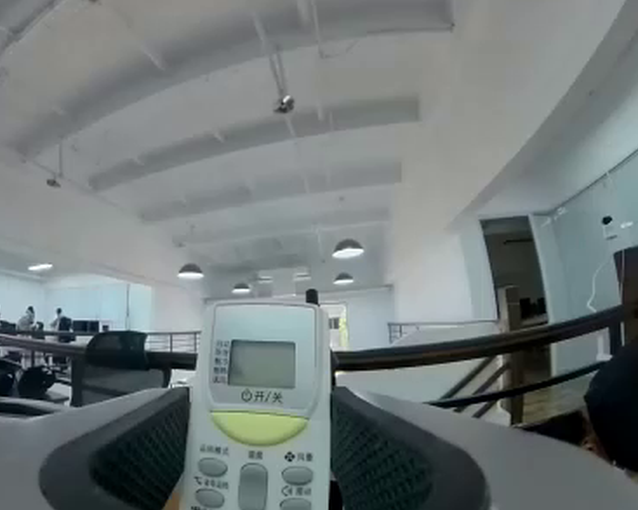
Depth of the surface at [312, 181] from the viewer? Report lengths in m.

Around 4.57 meters.

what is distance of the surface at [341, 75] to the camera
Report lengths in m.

2.75 meters.

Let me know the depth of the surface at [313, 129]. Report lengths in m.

The surface at [313, 129] sits about 3.48 meters away.

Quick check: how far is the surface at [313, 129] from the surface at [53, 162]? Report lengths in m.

Looks like 3.86 meters.

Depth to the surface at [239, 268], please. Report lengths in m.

6.50 meters or so.

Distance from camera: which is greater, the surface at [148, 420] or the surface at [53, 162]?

the surface at [53, 162]

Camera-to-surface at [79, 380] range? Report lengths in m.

It's roughly 0.81 meters from the lens.

